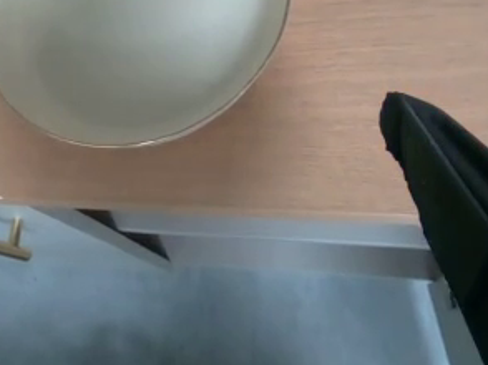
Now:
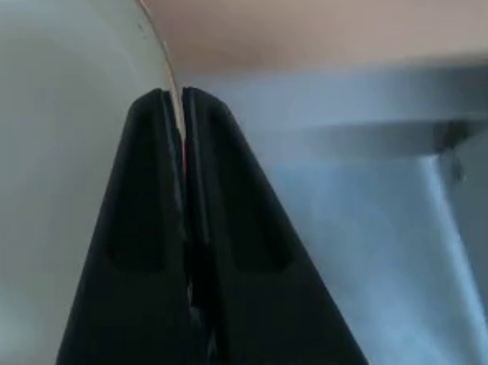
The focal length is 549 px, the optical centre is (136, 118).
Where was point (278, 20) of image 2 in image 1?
[379, 172]
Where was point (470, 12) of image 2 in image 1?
out of view
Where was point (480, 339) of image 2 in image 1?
out of view
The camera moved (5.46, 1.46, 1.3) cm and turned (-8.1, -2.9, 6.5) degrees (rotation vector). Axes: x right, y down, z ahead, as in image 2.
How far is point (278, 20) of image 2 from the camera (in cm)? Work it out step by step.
In image 1: (379, 172)
Lens distortion: small
With the camera's turn undone = (379, 172) rotated by (8.1, 2.9, -6.5) degrees = (413, 65)
Parallax in x = 413 − 278 = 135 px
Pixels from centre = 413 − 136 = 277 px
Depth = (focal length × move right − pixels from centre × move ahead) / parallax = (549 × 5.46 − 277 × 1.3) / 135 = (2997.54 − 360.1) / 135 = 2637.44 / 135 = 19.5 cm
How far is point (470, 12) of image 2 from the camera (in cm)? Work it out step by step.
In image 1: out of view, so can't triangulate
Depth ≈ 17.4 cm
